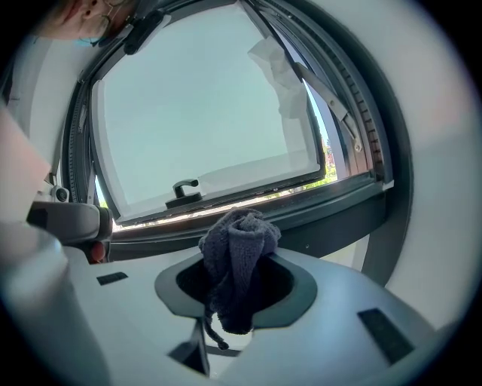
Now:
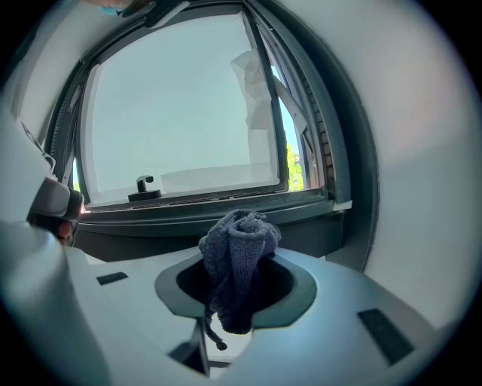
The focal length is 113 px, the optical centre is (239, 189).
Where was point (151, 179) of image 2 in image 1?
[195, 182]
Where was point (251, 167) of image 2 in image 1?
[288, 156]
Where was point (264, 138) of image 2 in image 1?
[298, 126]
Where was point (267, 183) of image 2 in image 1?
[308, 170]
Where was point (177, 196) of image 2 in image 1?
[219, 196]
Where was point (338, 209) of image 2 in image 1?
[385, 188]
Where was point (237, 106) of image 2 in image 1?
[265, 97]
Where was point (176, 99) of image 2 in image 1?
[199, 97]
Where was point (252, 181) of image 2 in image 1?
[291, 170]
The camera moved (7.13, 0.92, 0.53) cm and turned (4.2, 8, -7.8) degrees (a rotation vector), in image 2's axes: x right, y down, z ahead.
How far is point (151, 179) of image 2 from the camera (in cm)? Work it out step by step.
In image 1: (195, 182)
Lens distortion: too large to triangulate
Depth ~ 21.3 cm
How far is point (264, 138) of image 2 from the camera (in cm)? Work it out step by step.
In image 1: (298, 126)
Lens distortion: too large to triangulate
Depth ~ 28.9 cm
